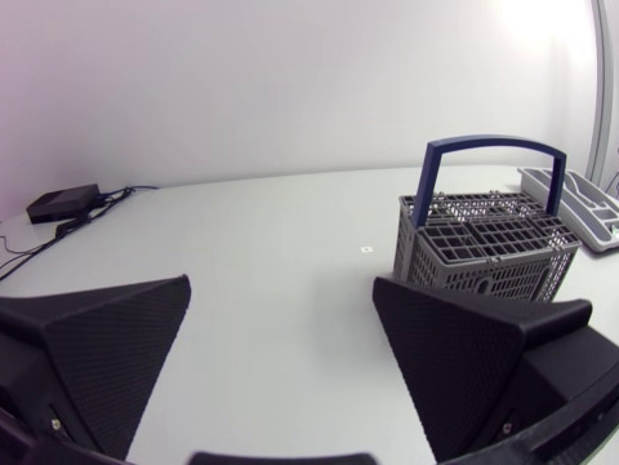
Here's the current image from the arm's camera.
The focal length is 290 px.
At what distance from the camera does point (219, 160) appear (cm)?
~75.1 cm.
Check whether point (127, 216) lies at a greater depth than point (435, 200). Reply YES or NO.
YES.
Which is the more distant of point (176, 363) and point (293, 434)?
Point (176, 363).
